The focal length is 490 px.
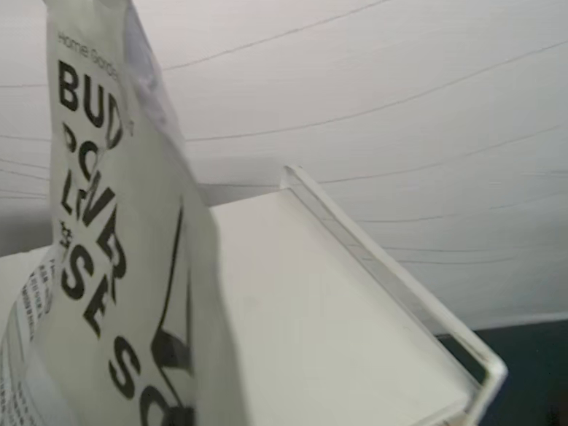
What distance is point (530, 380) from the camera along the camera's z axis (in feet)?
2.58

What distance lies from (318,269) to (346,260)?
22 millimetres

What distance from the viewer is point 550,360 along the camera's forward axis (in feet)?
2.70

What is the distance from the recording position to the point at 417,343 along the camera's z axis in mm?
319

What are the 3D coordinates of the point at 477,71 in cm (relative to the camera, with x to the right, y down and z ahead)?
(20.6, -14.8, 56.9)

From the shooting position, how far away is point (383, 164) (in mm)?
606

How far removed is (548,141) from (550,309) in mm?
329

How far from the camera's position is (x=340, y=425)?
27.2 centimetres

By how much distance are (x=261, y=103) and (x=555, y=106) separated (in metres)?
0.37

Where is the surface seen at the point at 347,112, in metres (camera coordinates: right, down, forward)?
(0.064, -0.104, 0.541)

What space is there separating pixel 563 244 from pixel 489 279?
115mm

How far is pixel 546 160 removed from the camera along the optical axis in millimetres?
688

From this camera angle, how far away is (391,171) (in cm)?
61.7

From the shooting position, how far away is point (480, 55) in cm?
55.7

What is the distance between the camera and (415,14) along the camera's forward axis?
0.50 metres

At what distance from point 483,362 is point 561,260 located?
61.1cm

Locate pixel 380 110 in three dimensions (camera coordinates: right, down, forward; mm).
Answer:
(100, -108, 555)
